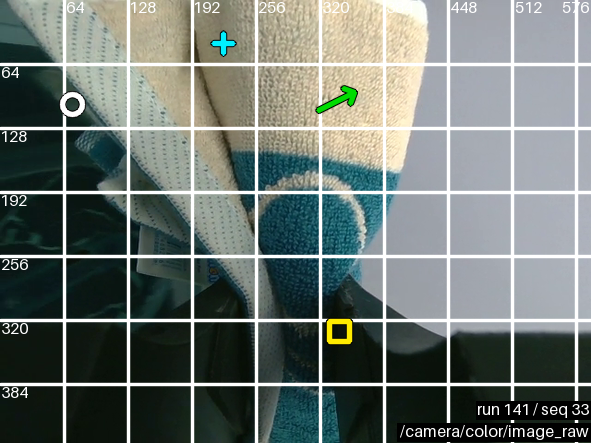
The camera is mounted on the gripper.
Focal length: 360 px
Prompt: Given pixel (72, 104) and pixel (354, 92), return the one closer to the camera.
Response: Pixel (354, 92).

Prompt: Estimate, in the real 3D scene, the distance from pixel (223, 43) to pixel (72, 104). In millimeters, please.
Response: About 98 mm.

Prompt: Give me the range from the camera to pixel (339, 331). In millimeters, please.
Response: About 78 mm.

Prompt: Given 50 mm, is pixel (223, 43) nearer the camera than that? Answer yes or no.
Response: No.

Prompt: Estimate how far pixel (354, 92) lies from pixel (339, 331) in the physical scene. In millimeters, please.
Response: About 66 mm.

